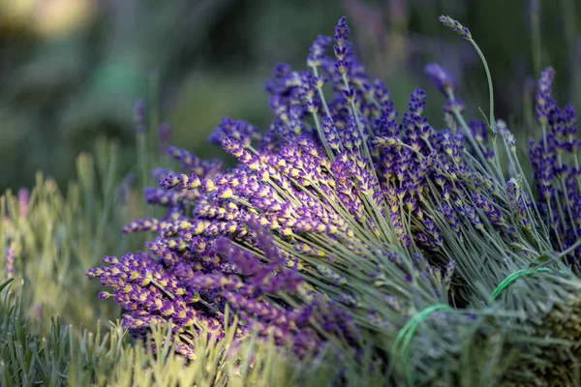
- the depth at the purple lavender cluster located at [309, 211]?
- About 69.6 cm
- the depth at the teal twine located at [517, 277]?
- About 67.2 cm
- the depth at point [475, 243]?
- About 72.6 cm
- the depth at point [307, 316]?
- About 64.3 cm
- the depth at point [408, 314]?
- About 63.9 cm
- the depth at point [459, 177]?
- About 73.3 cm
